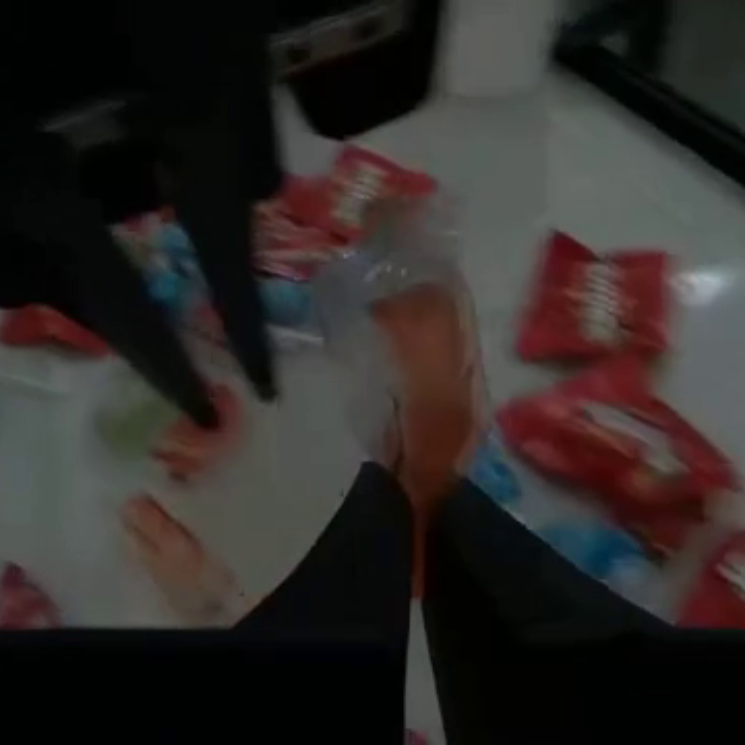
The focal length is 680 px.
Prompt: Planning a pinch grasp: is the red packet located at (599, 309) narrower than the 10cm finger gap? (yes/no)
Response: Yes.

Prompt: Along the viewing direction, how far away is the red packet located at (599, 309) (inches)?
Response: 12.8in.

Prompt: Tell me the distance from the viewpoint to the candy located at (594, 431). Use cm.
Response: 27.3cm.

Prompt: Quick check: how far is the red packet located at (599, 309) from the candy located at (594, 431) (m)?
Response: 0.079m.

